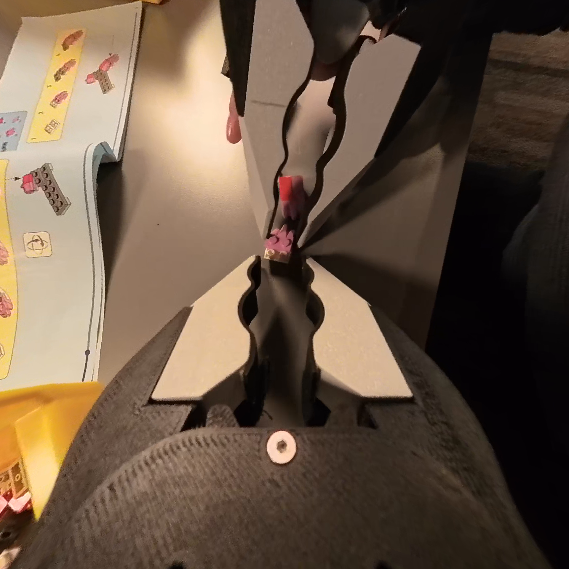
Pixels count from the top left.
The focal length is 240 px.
<question>what is the distance from camera to the spot at pixel [469, 271] minus the distance to the spot at pixel [215, 557]</question>
<answer>8 in</answer>
<question>The spot at pixel [469, 271] is how far from the spot at pixel [181, 146]?</question>
<answer>11 in</answer>
<question>Is it the case that the spot at pixel [181, 146] is closer to the camera than the spot at pixel [120, 385]?</question>
<answer>no</answer>
<question>How far from the camera would you say the spot at pixel [176, 65] is?</question>
<answer>8 in</answer>
<question>The spot at pixel [486, 113] nearer to the lens than the spot at pixel [375, 94]?</question>
<answer>no</answer>
